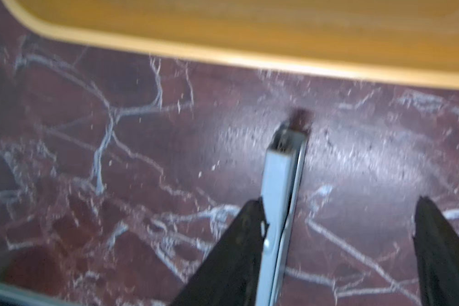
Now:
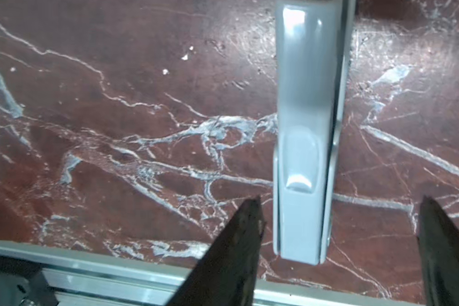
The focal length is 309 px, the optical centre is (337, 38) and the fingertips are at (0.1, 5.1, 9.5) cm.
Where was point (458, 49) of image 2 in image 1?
[356, 180]
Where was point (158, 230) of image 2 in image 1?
[161, 291]
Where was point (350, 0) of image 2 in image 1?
[301, 150]
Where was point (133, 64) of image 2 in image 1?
[183, 168]
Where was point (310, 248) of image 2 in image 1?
[265, 301]
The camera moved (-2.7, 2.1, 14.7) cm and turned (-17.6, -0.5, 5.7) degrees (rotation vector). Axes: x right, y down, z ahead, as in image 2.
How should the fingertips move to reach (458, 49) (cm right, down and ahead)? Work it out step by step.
Same point in image 1: (356, 180)
Lens distortion: small
Corrected for the turn = (356, 180) rotated by (17.6, 0.5, -5.7) degrees = (365, 74)
Parallax in x = 365 - 458 = -93 px
Pixels from centre = 365 - 337 = 28 px
Depth = (focal length * move right - pixels from centre * move ahead) / parallax = (309 * (-2.7) - 28 * 14.7) / (-93) = (-834.3 - 411.6) / (-93) = -1245.9 / (-93) = 13.4 cm
Right of the camera = (x - centre x) * depth / focal length = (458 - 337) * 13.4 / 309 = 5.2 cm
Down from the camera = (y - centre y) * depth / focal length = (49 - 38) * 13.4 / 309 = 0.5 cm
Offset = (right, down, depth) - fingertips = (5.2, 0.5, 13.4) - (0.1, 5.1, 9.5) = (5.1, -4.6, 3.9) cm
Between the fingers? no
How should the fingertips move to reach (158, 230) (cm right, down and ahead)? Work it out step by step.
Same point in image 1: (161, 291)
Lens distortion: small, but non-square pixels can throw off triangulation
Estimated depth ~ 21.2 cm
Right of the camera ~ -12.3 cm
Down from the camera ~ 12.3 cm
Offset = (right, down, depth) - fingertips = (-12.3, 12.3, 21.2) - (0.1, 5.1, 9.5) = (-12.4, 7.2, 11.7) cm
Between the fingers? no
